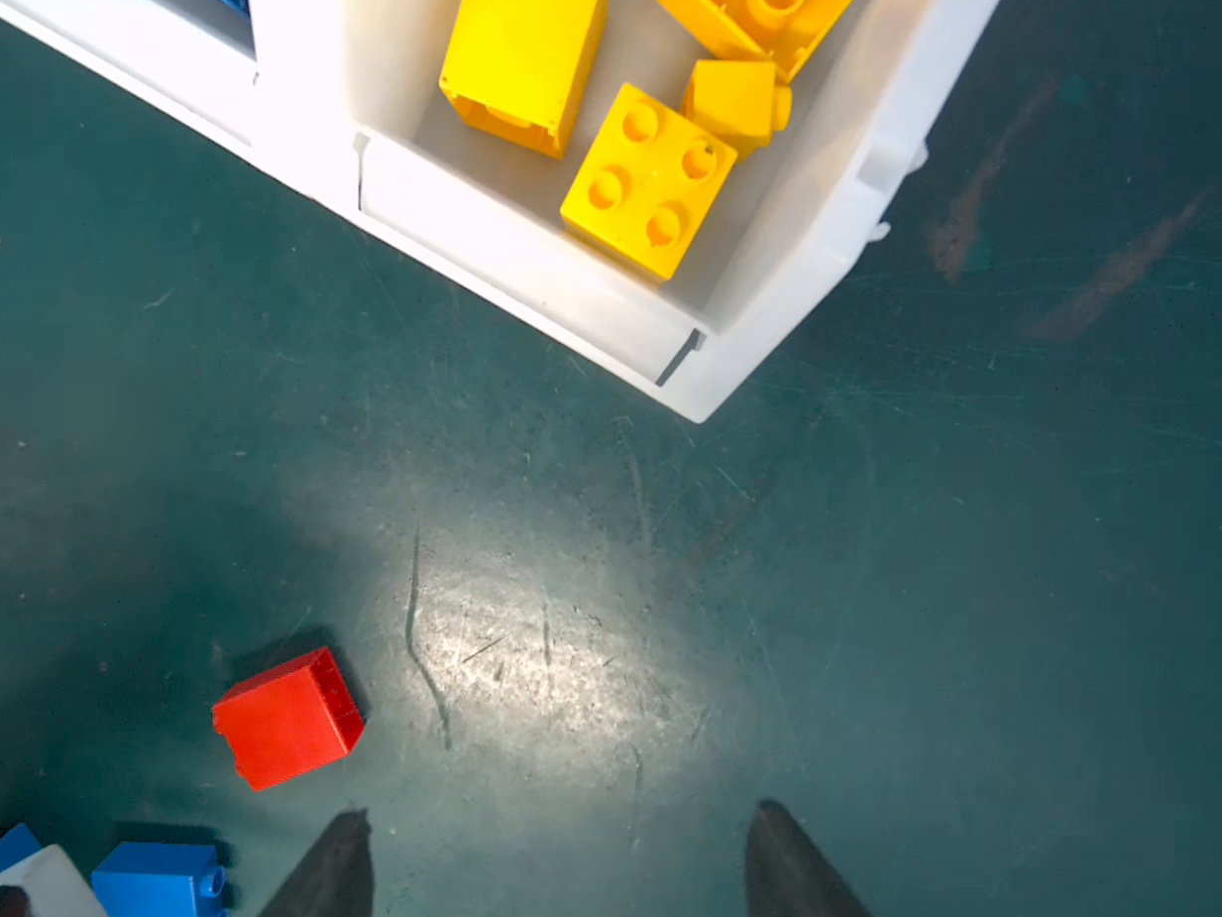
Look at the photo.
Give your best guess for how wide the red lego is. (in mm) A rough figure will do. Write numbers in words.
Forty-four millimetres.
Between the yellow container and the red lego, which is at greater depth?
The red lego.
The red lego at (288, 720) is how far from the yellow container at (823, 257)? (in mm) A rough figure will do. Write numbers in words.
Two hundred two millimetres.
